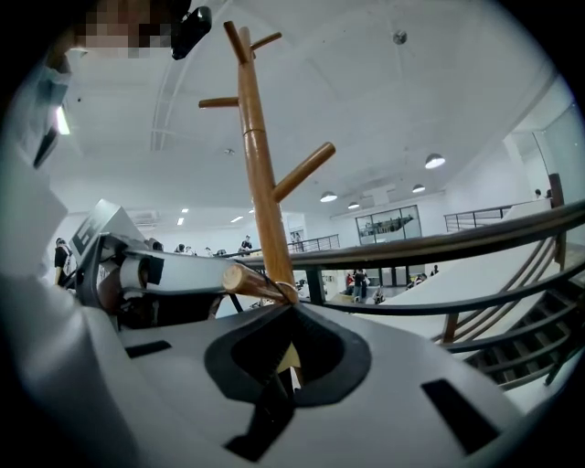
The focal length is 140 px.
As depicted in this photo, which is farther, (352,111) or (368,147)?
(368,147)

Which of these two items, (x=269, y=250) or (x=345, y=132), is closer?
(x=269, y=250)

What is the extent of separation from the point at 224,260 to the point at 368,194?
244.51 inches

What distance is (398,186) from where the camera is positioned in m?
4.67

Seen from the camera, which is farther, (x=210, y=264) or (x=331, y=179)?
(x=331, y=179)

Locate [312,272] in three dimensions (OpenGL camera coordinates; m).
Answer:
(0.073, -0.164, -0.564)

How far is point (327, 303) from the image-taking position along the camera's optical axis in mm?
531

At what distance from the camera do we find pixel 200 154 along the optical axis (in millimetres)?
2481

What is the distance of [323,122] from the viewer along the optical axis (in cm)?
249.8

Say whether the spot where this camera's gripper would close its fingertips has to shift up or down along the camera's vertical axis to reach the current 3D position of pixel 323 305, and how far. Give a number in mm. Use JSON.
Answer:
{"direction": "down", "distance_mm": 252}

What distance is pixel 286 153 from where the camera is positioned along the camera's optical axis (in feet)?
10.68

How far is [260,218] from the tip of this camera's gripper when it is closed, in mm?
87

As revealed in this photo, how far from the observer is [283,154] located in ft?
10.72

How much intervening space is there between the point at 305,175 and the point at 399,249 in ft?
1.24

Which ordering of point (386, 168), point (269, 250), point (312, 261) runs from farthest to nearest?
1. point (386, 168)
2. point (312, 261)
3. point (269, 250)

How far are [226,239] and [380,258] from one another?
5.55 meters

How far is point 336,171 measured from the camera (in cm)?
430.3

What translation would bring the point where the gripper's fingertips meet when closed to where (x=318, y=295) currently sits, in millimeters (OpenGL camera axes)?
(108, -210, -445)

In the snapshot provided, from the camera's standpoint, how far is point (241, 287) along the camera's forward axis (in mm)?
82

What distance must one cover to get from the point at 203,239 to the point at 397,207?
27.311 ft

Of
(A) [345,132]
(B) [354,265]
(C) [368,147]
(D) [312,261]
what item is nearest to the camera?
(B) [354,265]

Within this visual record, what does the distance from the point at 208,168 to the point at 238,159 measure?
78.5 cm

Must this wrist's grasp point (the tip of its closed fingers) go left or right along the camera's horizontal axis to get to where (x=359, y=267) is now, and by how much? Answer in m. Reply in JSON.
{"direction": "right", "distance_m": 0.226}

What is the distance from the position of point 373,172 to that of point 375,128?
6.727ft

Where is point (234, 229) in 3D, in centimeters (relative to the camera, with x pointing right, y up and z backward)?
(-240.8, 15.4, -523.5)

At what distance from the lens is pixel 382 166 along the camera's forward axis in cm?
411.6

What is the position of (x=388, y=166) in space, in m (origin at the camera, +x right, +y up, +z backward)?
(3.374, 2.405, -4.103)
